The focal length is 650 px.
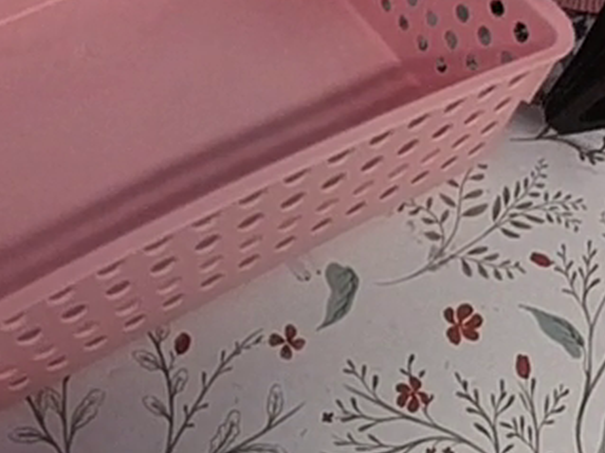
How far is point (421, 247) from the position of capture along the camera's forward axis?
25.9cm

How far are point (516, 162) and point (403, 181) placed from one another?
7.6 cm

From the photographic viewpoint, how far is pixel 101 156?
268 millimetres

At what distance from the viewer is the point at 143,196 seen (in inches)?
10.23

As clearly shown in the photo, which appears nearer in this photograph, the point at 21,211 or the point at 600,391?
the point at 600,391

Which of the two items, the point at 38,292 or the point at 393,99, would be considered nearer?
the point at 38,292

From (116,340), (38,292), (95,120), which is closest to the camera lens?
(38,292)

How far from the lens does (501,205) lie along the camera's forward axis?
27.1 centimetres

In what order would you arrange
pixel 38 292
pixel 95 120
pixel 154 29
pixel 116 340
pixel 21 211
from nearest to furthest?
pixel 38 292
pixel 116 340
pixel 21 211
pixel 95 120
pixel 154 29

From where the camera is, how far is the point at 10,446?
8.18 inches

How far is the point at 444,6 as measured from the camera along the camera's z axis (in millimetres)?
260

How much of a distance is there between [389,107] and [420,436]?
0.15 metres

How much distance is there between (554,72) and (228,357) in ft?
0.72

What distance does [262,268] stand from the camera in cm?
24.0

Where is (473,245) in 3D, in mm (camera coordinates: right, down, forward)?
(70, 8, 260)

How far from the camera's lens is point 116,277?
0.17 meters

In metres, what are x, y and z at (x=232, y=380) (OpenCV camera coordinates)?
(-0.026, 0.055, 0.226)

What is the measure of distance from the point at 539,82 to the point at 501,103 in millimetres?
16

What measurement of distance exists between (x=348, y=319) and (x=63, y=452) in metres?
0.12

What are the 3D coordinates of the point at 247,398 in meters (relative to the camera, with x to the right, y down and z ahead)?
(-0.020, 0.061, 0.223)

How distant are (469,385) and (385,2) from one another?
0.18 meters

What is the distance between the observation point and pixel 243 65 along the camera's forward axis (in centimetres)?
29.9

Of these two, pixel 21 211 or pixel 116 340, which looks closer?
pixel 116 340
